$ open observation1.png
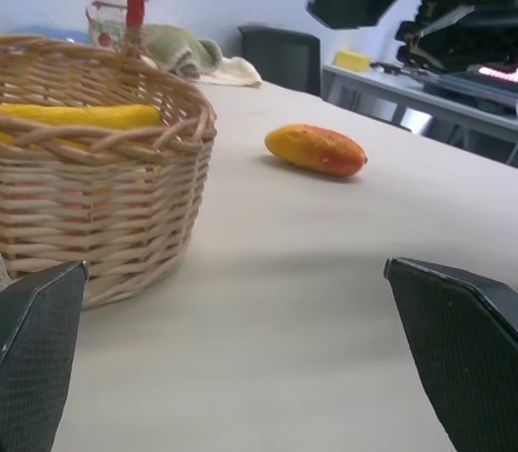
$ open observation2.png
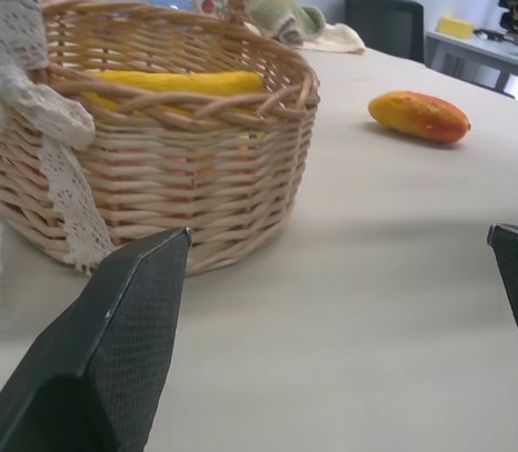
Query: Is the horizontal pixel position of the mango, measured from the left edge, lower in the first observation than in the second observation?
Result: yes
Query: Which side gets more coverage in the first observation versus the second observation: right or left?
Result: right
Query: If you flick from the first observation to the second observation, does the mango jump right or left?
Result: right
